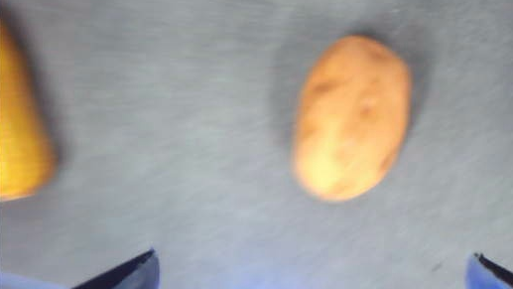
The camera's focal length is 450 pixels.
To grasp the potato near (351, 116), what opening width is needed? 6.6 cm
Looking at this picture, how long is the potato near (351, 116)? 9.7 cm
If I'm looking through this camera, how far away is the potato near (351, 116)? 25.2 cm
